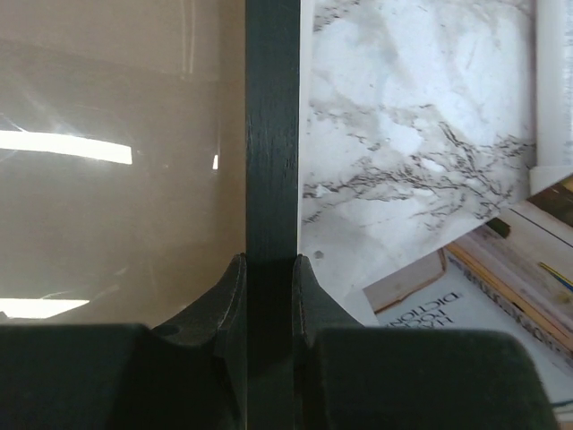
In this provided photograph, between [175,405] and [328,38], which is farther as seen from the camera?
[328,38]

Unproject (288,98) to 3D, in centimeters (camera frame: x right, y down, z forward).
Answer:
(0.0, -4.7, 13.6)

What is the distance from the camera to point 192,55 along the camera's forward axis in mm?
173

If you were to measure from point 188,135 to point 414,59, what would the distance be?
0.143m

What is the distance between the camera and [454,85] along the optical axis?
0.223m

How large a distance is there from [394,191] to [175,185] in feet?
0.425

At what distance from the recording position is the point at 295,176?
140 mm

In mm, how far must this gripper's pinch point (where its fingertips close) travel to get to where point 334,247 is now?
70

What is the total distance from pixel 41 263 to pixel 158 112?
0.090 meters

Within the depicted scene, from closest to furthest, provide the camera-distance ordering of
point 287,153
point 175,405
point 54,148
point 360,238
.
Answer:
point 175,405 → point 287,153 → point 54,148 → point 360,238

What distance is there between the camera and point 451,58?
0.220 metres

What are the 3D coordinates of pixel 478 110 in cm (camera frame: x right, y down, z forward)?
(12.6, -7.2, 23.1)

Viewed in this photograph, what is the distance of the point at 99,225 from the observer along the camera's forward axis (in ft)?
0.553

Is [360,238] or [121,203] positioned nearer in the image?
[121,203]

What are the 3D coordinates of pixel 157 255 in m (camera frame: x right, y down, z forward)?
(-0.068, 0.019, 0.179)

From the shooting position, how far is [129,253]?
17.4 cm

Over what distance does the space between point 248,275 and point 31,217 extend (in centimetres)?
11.4

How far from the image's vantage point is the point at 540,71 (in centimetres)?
22.9

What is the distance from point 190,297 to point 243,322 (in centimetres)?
9.7

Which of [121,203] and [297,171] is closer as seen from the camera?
[297,171]

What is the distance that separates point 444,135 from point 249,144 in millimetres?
147

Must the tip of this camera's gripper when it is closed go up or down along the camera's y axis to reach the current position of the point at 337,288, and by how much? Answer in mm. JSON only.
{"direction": "down", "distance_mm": 23}

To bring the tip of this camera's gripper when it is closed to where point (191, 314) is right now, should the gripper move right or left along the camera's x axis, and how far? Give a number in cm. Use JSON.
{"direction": "left", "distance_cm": 1.7}

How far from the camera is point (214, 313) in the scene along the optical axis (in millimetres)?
85

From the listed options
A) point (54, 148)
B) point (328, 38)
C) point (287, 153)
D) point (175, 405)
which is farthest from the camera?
point (328, 38)

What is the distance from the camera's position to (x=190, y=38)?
6.75 inches

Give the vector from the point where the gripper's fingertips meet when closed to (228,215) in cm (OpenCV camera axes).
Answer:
(-2.6, -2.1, 3.8)
